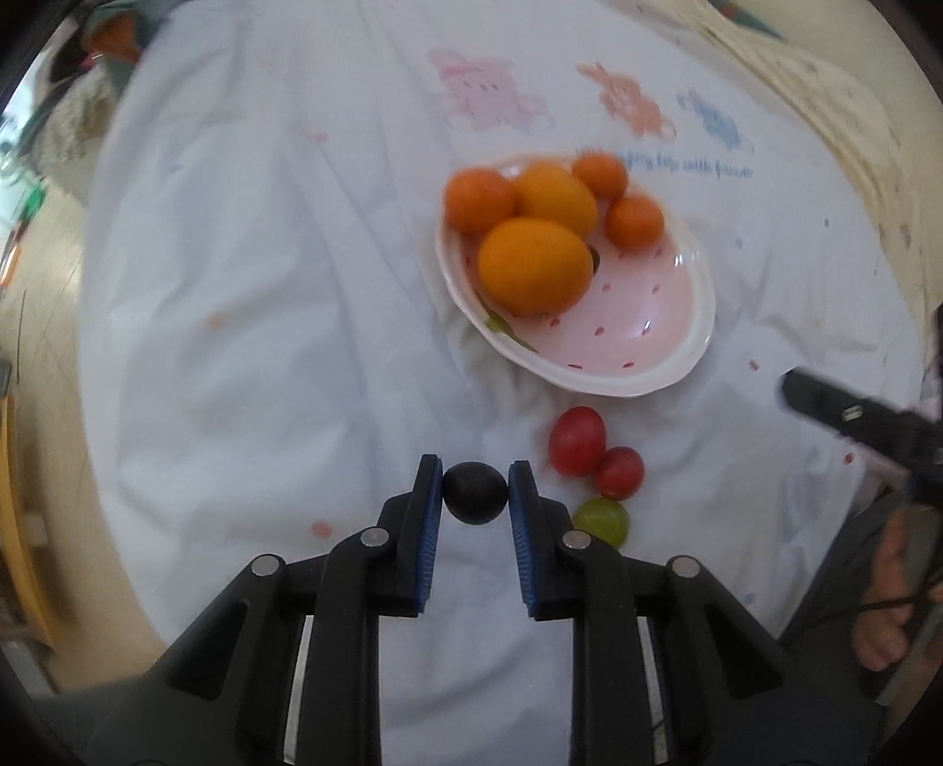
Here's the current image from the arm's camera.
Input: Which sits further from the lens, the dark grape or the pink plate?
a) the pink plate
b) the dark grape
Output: a)
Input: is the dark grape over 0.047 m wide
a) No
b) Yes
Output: a)
